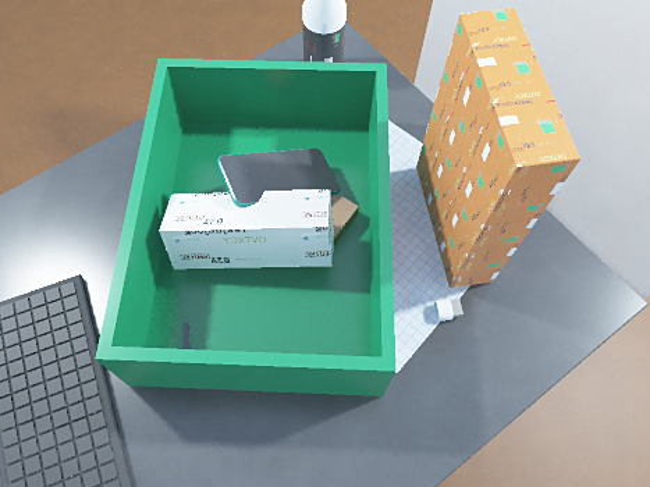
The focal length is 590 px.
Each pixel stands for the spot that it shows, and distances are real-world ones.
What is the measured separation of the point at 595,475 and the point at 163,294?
1051mm

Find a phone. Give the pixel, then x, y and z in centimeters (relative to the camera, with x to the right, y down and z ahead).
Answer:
(274, 173), at (-6.3, -8.9, 73.7)

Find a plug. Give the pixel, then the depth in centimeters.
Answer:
[447, 309], 72.6 centimeters

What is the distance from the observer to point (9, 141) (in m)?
1.647

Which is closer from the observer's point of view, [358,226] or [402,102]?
[358,226]

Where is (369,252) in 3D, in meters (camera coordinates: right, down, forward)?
(0.058, 0.012, 0.772)

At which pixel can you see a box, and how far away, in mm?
[249, 230], 672 mm

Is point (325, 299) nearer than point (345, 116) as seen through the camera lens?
Yes

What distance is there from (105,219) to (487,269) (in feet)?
1.656

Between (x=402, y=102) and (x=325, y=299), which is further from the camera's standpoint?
(x=402, y=102)

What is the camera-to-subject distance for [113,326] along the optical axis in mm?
600

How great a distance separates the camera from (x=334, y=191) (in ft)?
2.513

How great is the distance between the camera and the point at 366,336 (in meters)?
0.723

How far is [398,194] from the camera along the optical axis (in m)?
0.815

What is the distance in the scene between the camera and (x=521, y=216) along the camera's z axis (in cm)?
59.5

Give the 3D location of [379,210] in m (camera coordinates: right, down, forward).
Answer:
(0.061, -0.037, 0.665)

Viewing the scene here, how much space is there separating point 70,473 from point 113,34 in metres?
1.563

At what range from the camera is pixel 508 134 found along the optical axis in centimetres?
51.9

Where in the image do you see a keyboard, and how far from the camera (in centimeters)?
(57, 427), 65.8 centimeters

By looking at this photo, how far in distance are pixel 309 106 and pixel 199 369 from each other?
402 millimetres

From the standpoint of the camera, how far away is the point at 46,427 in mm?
655
